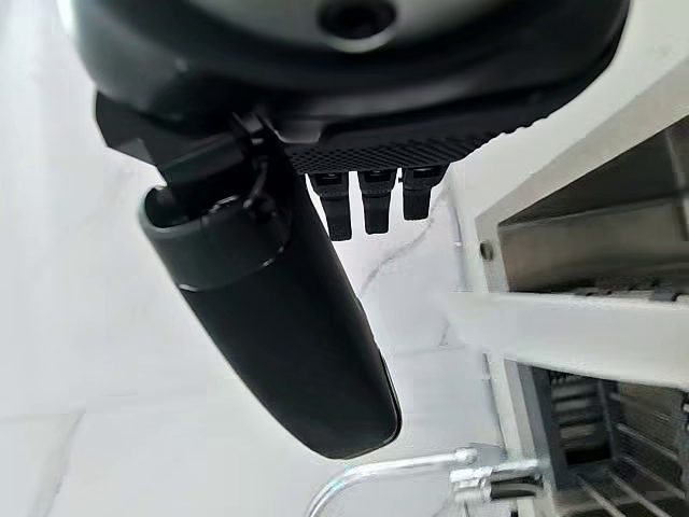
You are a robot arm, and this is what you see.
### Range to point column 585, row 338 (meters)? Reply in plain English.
Point column 585, row 338 is at a depth of 0.122 m.

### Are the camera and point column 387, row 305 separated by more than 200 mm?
Yep.

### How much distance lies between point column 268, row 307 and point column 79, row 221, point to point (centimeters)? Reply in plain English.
Point column 268, row 307 and point column 79, row 221 are 63.5 cm apart.

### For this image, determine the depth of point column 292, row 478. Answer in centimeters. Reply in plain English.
The distance between the lens and point column 292, row 478 is 49.3 cm.

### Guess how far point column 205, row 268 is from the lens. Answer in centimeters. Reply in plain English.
Point column 205, row 268 lies at roughly 5.7 cm from the camera.

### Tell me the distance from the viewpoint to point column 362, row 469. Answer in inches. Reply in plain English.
Point column 362, row 469 is at a depth of 19.1 in.

